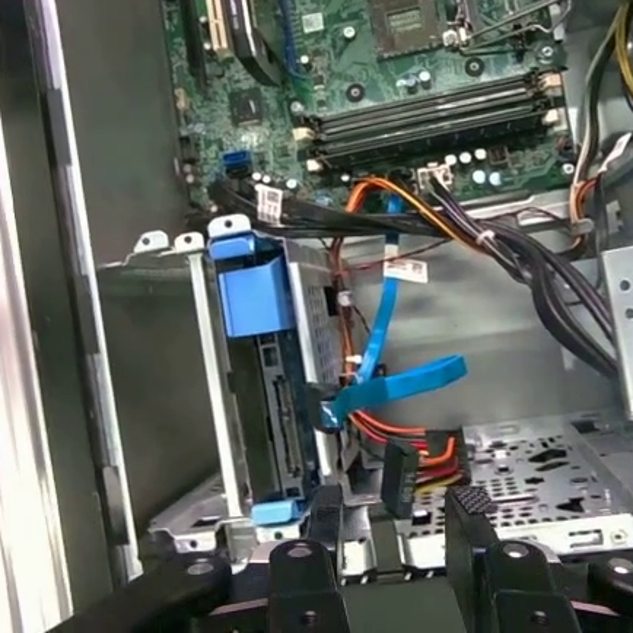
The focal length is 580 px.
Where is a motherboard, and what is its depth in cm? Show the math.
Pixel: (339, 57)
Opposite edges: (172, 70), (560, 70)
Size in pixels = 560 - 172 = 388 px
Actual size ≈ 24.9 cm
Depth = focal length · actual size / size in pixels = 580 · 24.9 / 388 = 37.2 cm
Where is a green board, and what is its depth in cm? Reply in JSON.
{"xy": [368, 24], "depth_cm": 36.5}
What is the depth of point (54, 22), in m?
0.23
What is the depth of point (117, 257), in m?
0.28
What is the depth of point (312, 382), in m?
0.24
